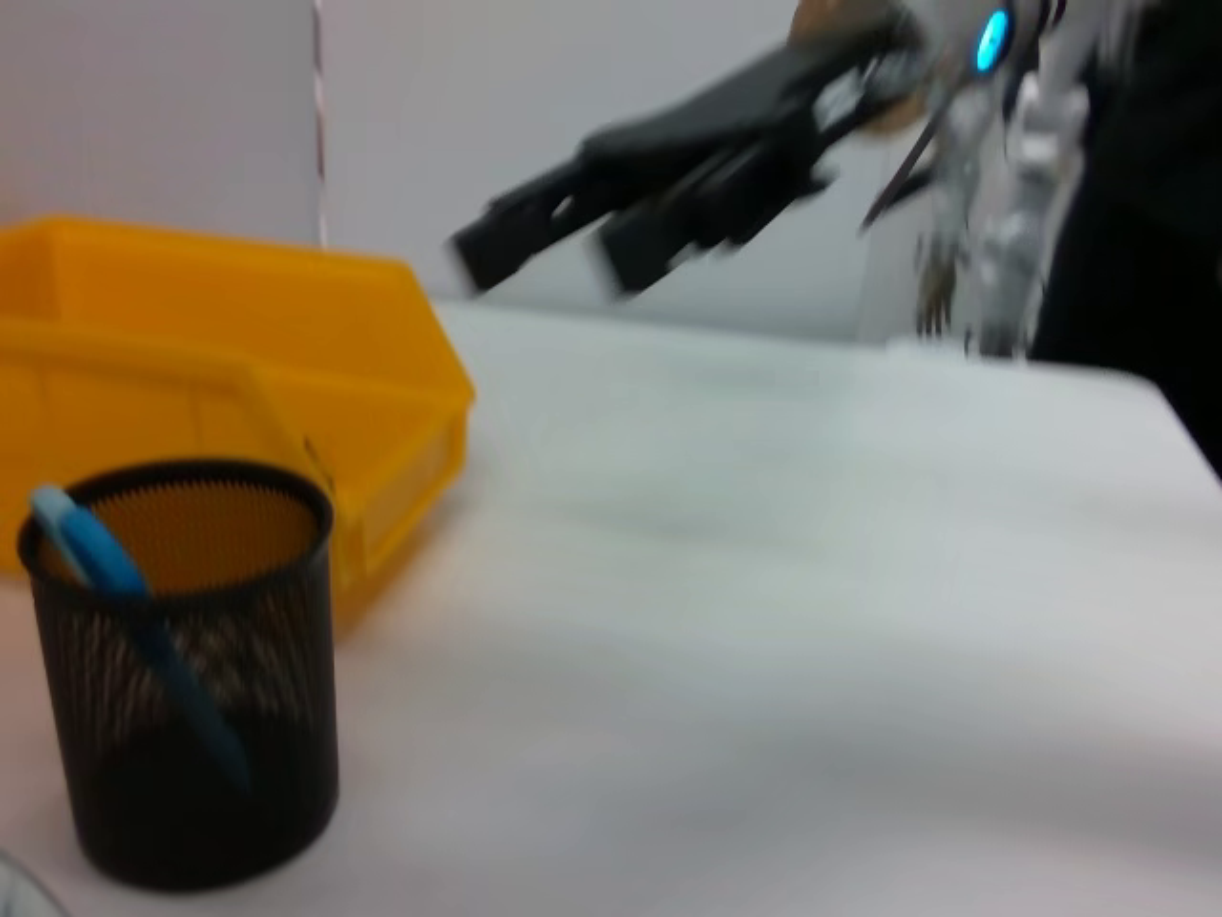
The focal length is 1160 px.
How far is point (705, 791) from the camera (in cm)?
39.0
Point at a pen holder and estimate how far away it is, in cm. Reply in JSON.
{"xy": [226, 539], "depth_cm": 36.9}
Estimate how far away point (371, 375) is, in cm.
54.4
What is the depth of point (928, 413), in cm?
71.6
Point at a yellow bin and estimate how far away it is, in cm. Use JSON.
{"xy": [155, 344], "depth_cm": 41.1}
